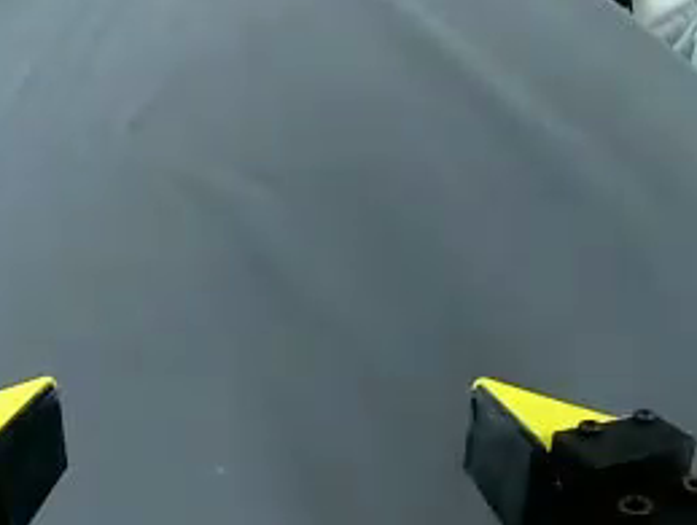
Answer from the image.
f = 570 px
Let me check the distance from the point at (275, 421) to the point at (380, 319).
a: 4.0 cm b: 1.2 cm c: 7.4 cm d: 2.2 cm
c
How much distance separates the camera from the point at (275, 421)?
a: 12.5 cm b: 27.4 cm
b
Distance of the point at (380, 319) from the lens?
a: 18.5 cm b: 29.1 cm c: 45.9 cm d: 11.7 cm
b
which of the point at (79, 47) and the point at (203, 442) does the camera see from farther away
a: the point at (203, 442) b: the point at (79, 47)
b
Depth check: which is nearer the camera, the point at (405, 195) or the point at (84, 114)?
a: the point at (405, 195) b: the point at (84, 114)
a
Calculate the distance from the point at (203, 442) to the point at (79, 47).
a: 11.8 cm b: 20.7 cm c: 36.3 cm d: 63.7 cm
c
